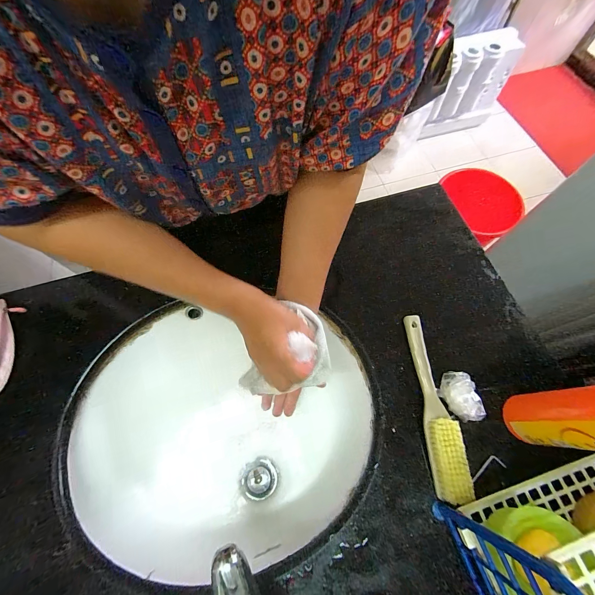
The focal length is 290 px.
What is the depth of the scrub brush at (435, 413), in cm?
37.1
